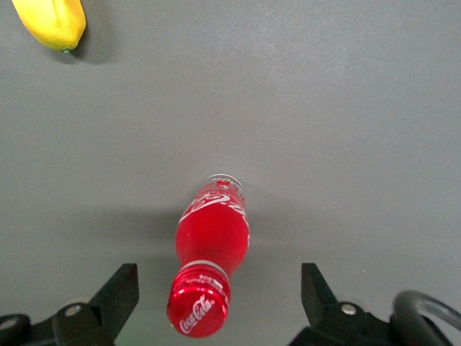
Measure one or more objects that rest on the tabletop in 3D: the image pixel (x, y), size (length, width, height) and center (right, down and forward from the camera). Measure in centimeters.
red coca-cola bottle: [212, 240]; [4.0, 3.8, 18.9]; [-1.0, 3.0, 20.3] cm

